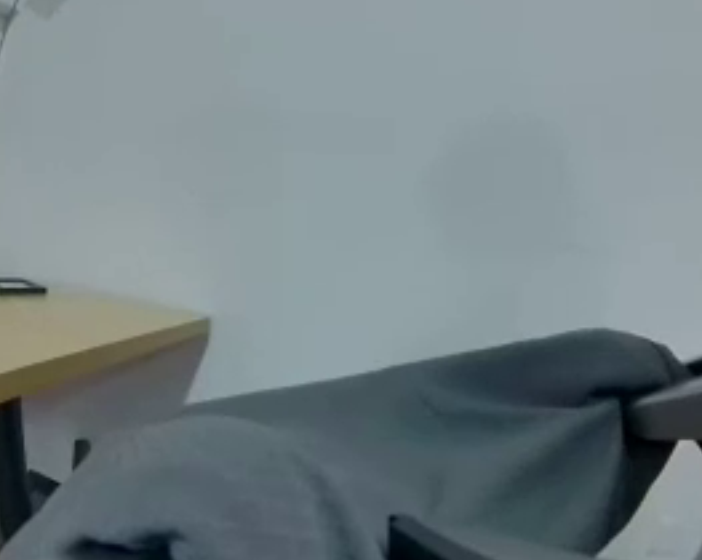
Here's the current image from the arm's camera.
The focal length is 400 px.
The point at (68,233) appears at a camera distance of 88.2 cm.
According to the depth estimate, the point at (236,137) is 81.9 cm from the camera.
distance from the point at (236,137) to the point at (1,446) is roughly 79.2 cm
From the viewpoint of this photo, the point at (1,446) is 55.6 cm away.
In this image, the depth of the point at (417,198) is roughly 77.4 cm.
